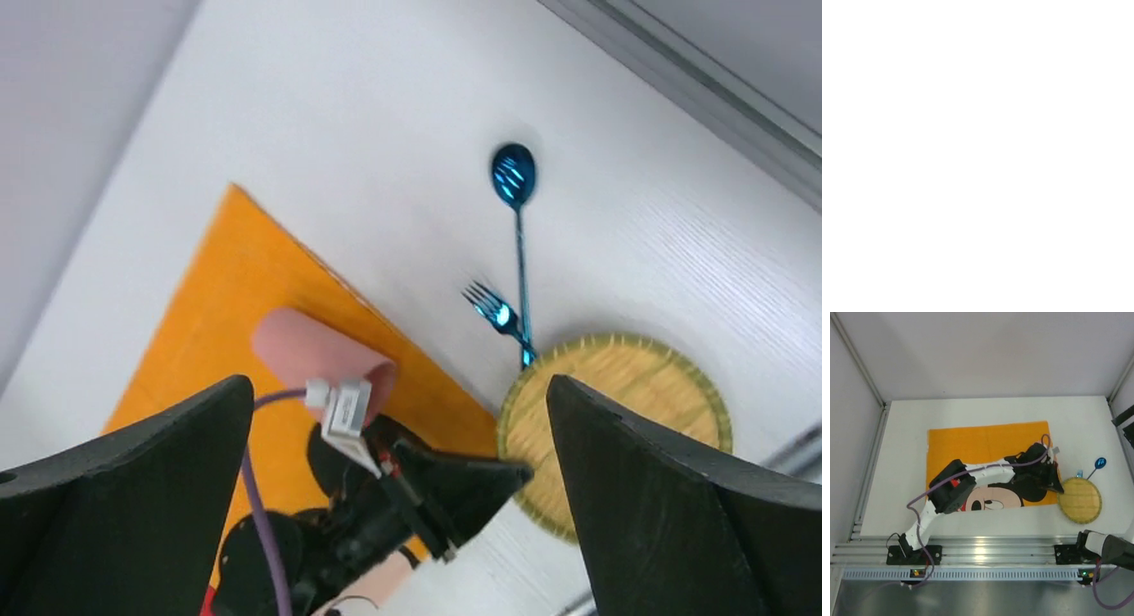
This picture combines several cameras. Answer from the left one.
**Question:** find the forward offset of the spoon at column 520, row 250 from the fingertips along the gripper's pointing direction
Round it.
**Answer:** 0.24 metres

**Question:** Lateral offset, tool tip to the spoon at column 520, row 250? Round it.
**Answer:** Right: 0.10 metres

